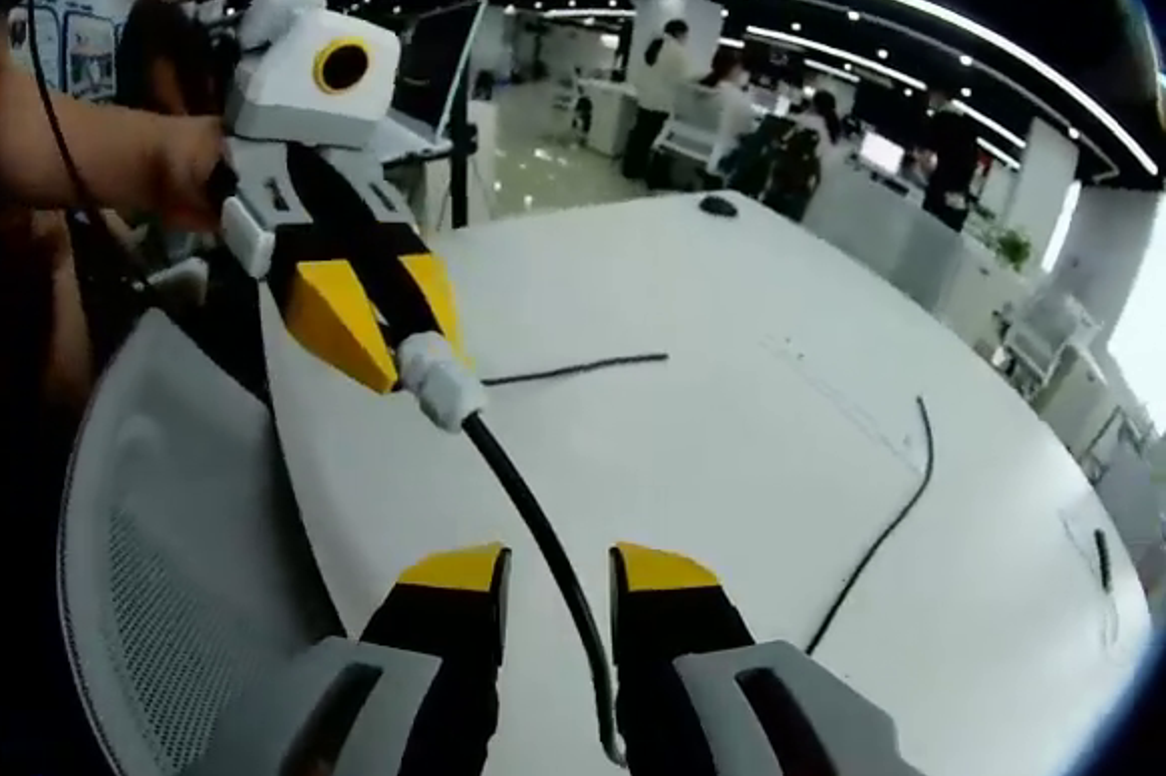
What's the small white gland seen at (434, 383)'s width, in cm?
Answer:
Approximately 1.7 centimetres.
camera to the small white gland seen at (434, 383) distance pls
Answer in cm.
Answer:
Approximately 12.0 centimetres.
